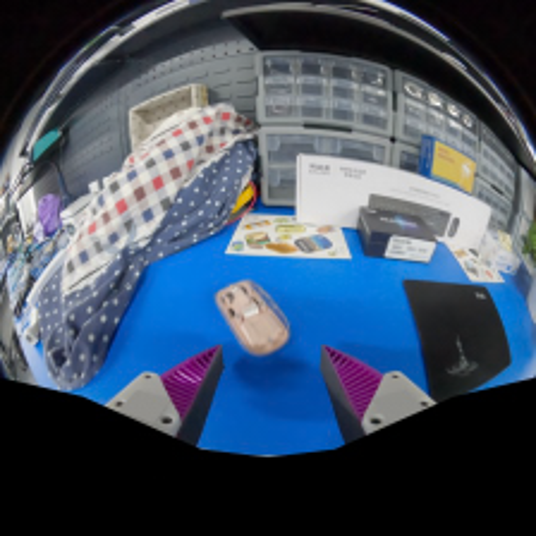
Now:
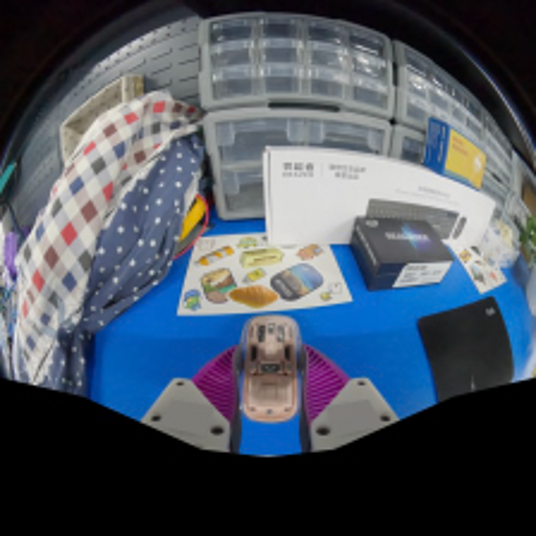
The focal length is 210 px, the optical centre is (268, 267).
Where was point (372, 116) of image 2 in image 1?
[376, 135]
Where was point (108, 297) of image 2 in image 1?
[174, 234]
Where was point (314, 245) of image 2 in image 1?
[329, 225]
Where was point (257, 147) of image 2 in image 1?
[294, 154]
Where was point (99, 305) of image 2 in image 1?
[165, 239]
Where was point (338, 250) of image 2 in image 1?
[347, 231]
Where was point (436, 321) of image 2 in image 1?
[420, 284]
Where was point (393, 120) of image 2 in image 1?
[393, 138]
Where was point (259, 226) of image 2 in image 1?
[291, 211]
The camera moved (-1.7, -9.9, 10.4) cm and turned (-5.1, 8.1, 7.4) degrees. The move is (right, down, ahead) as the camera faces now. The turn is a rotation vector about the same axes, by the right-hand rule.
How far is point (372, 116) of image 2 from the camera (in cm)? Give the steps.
Same point in image 1: (376, 135)
Lens distortion: too large to triangulate
Depth by eye ≈ 22.3 cm
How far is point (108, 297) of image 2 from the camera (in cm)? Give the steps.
Same point in image 1: (174, 234)
Lens distortion: too large to triangulate
Depth by eye ≈ 20.3 cm
